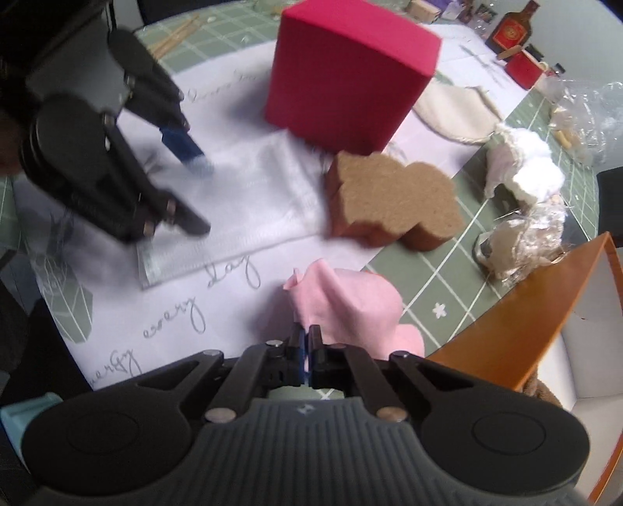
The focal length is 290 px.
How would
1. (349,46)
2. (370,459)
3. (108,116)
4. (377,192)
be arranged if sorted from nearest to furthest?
(370,459)
(108,116)
(349,46)
(377,192)

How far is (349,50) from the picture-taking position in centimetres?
16.1

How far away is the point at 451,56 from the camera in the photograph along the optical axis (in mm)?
434

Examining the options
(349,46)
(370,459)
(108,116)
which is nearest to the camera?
(370,459)

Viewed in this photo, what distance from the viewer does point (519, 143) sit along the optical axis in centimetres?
23.1

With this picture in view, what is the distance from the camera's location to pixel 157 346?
0.569 feet

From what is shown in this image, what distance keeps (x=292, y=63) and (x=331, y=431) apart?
0.759 feet

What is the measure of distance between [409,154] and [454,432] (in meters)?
0.290

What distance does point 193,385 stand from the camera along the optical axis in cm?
6.6

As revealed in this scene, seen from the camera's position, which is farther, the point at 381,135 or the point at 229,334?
the point at 381,135

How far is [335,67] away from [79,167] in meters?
0.177

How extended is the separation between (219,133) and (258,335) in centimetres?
18.0

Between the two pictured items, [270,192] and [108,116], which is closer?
[108,116]

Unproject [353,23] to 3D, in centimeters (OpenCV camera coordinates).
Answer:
(3.4, -17.8, 16.1)

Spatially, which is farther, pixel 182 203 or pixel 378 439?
pixel 182 203

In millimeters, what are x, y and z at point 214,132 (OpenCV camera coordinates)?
(-85, -119, 239)

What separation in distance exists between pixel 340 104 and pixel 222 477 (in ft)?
0.775

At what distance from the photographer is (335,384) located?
3.79 inches

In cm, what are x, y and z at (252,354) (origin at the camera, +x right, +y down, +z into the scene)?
(-1.8, 3.0, 9.0)

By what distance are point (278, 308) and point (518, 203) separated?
33.5cm

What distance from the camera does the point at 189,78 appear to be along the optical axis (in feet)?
0.848

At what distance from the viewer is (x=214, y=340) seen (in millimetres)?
184

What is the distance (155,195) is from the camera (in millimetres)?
135
